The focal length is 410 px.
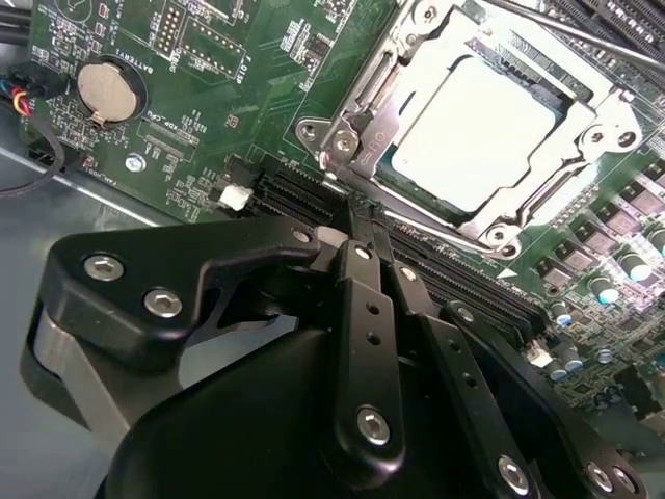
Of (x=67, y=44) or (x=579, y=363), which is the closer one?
(x=67, y=44)

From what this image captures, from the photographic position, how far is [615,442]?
0.203 m

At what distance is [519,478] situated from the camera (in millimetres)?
64

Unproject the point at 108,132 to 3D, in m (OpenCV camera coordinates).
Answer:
(-0.083, -0.043, 0.153)

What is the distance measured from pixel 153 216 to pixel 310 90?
8.3 cm

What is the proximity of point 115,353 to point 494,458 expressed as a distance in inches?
2.50

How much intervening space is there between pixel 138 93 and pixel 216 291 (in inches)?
3.48

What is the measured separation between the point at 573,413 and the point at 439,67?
100 millimetres

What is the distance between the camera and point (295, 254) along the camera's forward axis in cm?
10.4

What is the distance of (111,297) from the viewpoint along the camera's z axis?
66 millimetres

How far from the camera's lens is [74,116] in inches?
5.94

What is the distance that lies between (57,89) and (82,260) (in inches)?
4.13

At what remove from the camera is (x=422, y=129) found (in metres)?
0.136

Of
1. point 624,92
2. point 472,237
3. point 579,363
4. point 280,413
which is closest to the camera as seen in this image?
point 280,413

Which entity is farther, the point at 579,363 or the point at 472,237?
the point at 579,363

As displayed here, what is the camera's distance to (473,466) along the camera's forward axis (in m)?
0.064

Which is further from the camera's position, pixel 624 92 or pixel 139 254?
pixel 624 92

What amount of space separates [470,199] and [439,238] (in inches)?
0.96

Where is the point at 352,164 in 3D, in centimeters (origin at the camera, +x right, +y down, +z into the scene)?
(0.8, -2.9, 14.5)

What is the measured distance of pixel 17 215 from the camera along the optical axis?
0.461ft

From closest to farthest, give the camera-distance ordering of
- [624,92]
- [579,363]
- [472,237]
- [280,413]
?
[280,413] < [624,92] < [472,237] < [579,363]

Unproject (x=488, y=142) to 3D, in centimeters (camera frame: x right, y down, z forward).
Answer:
(5.3, -3.5, 13.6)

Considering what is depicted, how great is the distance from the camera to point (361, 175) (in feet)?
0.496
